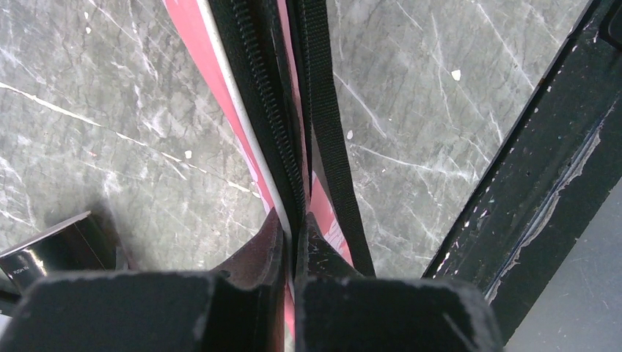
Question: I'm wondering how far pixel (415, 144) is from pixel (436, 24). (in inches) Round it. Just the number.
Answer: 4

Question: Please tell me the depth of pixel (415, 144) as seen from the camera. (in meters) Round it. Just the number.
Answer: 0.29

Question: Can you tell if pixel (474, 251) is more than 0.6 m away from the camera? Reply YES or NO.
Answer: NO

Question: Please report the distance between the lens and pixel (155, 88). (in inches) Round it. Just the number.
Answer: 10

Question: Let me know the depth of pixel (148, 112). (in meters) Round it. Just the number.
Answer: 0.27

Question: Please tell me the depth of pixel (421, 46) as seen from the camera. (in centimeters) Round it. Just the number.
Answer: 27

